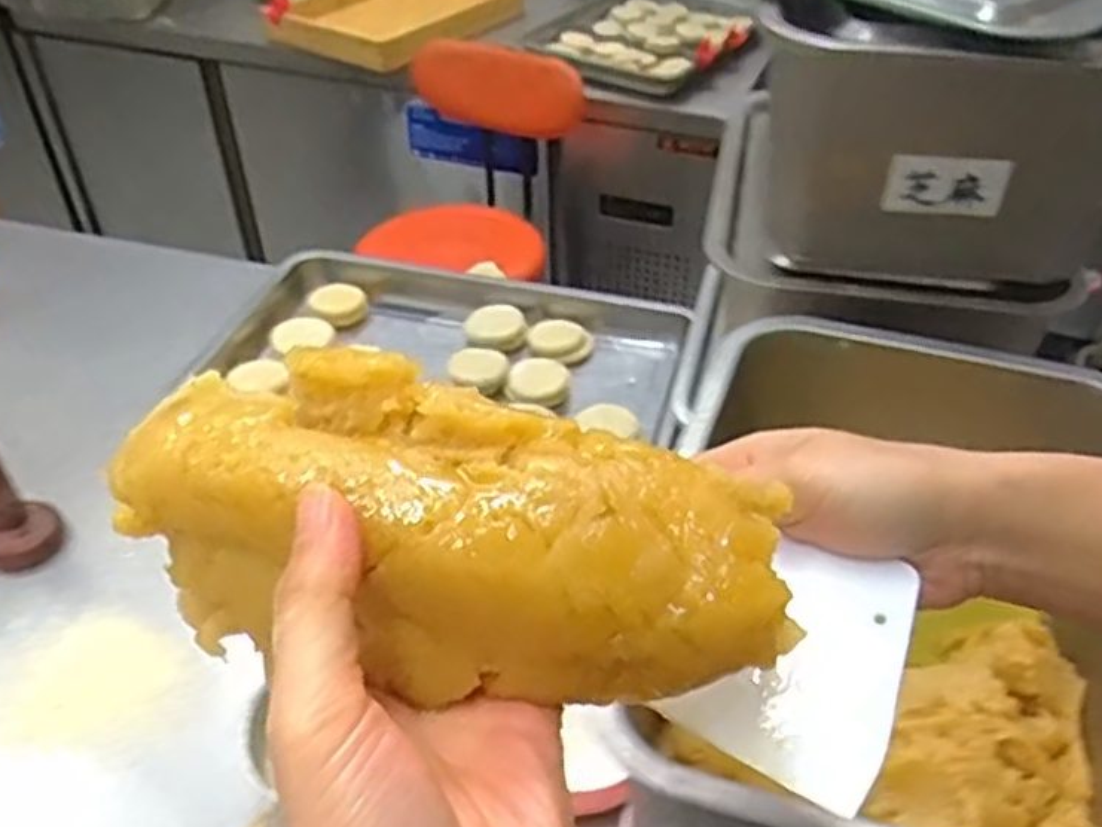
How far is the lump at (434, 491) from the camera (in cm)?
25.6
